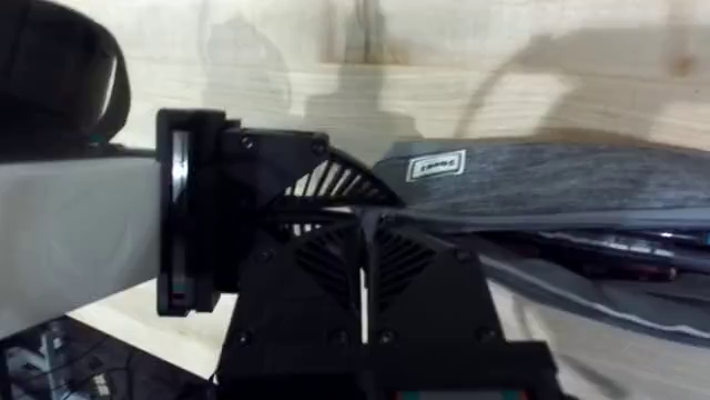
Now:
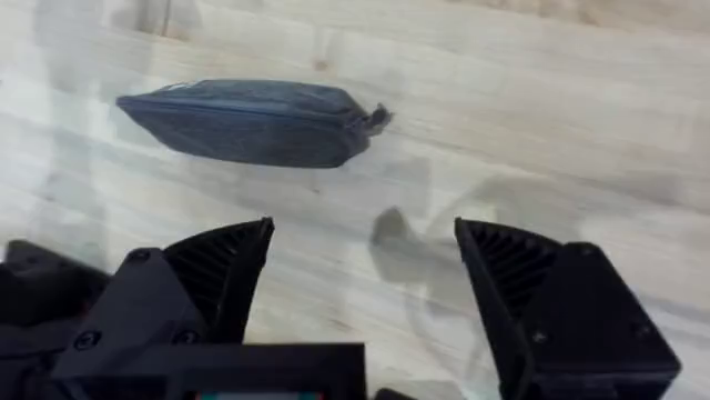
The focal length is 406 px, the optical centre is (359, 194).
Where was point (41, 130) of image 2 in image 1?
hidden
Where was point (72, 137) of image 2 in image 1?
hidden
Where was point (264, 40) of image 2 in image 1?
[554, 41]
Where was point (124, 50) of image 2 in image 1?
[312, 94]
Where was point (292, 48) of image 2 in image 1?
[615, 45]
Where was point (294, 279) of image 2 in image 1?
out of view
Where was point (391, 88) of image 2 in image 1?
out of view
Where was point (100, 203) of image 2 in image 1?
hidden
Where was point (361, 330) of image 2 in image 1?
out of view
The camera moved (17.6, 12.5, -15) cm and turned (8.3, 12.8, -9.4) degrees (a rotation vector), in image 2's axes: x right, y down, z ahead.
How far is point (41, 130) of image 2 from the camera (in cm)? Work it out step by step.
Match in image 1: hidden, so can't triangulate
Depth ≈ 51.6 cm
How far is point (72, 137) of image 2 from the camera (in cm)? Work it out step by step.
Match in image 1: hidden, so can't triangulate
Depth ≈ 50.5 cm
